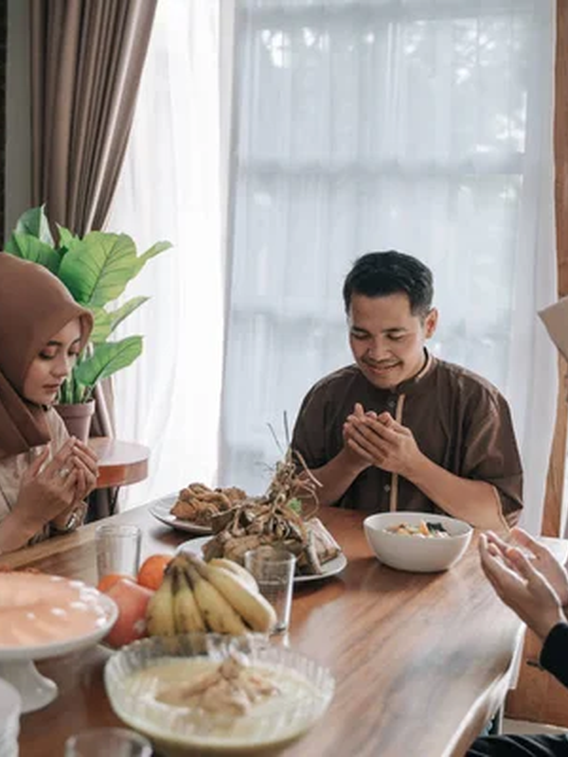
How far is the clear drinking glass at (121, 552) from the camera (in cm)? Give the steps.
Endpoints: (118, 524), (119, 575)
Real size ≈ 8.3 cm
Apparent size = √((119 - 118)² + (575 - 524)²) = 51 px
Focal length ≈ 1040 px
Depth = focal length × real size / apparent size = 1040 × 8.3 / 51 = 169.3 cm
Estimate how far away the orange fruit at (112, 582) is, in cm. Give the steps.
Endpoints: (99, 591), (132, 577)
Real size ≈ 5.3 cm
Apparent size = √((132 - 99)² + (591 - 577)²) = 36 px
Depth = focal length × real size / apparent size = 1040 × 5.3 / 36 = 153.1 cm
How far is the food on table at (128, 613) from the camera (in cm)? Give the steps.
Endpoints: (122, 578), (122, 646)
Real size ≈ 9.4 cm
Apparent size = 646 - 578 = 68 px
Depth = focal length × real size / apparent size = 1040 × 9.4 / 68 = 143.8 cm
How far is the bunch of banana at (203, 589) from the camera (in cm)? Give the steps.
Endpoints: (145, 614), (276, 613)
Real size ≈ 16.9 cm
Apparent size = √((276 - 145)² + (614 - 613)²) = 131 px
Depth = focal length × real size / apparent size = 1040 × 16.9 / 131 = 134.2 cm
